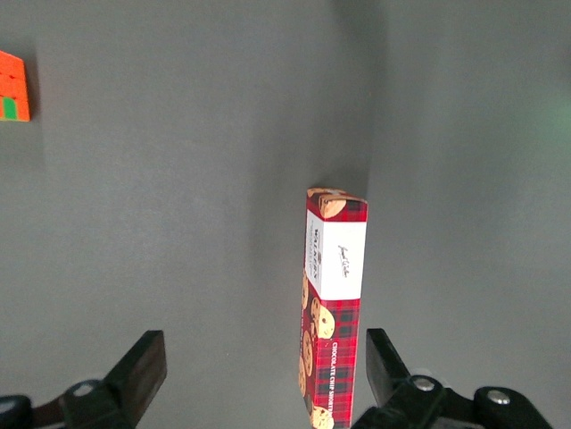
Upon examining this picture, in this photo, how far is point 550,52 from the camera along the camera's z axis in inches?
15.46

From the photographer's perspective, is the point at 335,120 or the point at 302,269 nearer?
the point at 335,120

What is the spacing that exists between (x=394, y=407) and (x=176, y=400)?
391 mm

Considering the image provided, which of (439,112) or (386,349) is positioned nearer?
(386,349)

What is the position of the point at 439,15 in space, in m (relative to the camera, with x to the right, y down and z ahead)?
(0.161, -0.217, 0.366)

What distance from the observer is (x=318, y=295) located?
33.1 cm

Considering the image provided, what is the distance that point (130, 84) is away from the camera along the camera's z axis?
334 mm

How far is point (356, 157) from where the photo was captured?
0.382m

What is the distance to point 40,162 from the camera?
13.22 inches

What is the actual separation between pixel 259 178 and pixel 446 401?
0.299 metres

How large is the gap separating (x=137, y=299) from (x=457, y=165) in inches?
15.45

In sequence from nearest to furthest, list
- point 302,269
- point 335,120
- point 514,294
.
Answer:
point 335,120, point 302,269, point 514,294

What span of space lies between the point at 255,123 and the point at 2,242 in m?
0.281

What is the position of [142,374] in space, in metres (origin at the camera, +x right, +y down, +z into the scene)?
(-0.053, 0.057, 0.125)

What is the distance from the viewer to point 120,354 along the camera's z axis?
0.385 metres

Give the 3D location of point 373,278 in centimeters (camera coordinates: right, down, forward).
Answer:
(10.2, 7.1, 41.3)

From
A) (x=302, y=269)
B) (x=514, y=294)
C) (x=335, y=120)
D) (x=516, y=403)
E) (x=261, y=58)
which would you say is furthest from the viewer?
(x=514, y=294)

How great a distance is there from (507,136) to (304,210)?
0.839 feet

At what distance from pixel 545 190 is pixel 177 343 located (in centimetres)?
47.9

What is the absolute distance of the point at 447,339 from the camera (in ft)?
1.459

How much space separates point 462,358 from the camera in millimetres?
454

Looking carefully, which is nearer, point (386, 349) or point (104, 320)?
point (386, 349)

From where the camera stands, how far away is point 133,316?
0.379m
